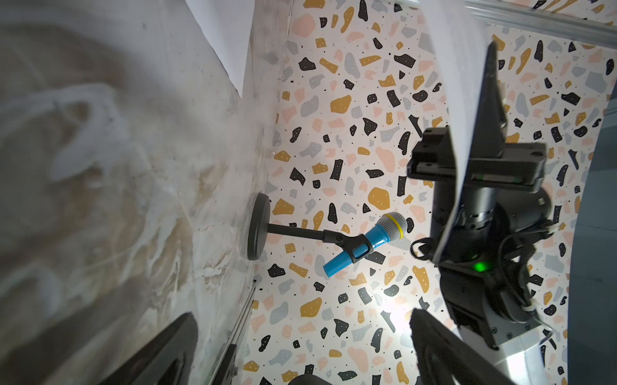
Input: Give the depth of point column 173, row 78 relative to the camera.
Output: Point column 173, row 78 sits about 97 mm away.
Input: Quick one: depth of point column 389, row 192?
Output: Roughly 585 mm from the viewpoint.
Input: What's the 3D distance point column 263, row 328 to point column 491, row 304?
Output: They're about 478 mm apart.
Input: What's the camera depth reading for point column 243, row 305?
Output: Close to 384 mm.
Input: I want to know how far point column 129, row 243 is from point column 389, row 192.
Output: About 586 mm, straight-line.
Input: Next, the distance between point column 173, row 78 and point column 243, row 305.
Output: Best guess: 368 mm.
